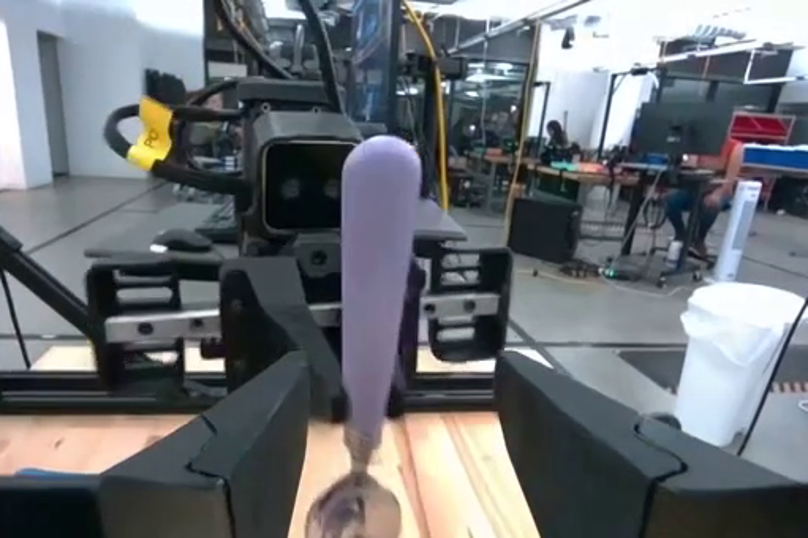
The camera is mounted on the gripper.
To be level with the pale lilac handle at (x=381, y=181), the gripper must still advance 0.019 metres.
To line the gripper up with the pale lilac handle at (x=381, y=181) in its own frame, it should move 0.006 metres left and 0.037 metres up.
